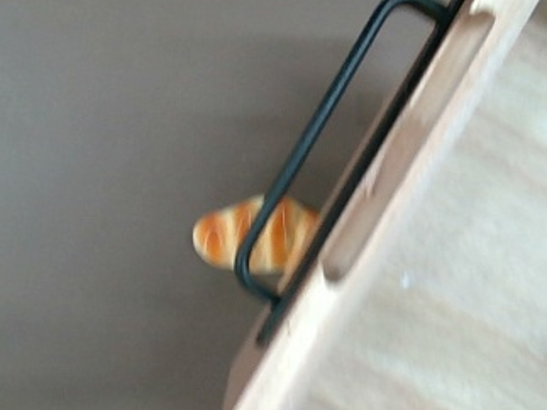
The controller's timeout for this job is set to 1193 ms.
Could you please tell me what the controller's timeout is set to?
1193 ms
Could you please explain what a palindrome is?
A palindrome is a word or phrase that reads the same forwards and backwards.
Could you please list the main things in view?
A bread-like item, a black handle, a wooden structure
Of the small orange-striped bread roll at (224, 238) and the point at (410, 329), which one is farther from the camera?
the small orange-striped bread roll at (224, 238)
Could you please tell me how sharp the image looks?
Somewhat blurry
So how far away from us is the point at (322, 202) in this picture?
57.5 cm
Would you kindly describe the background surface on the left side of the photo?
It is a plain, smooth grey-brown surface.
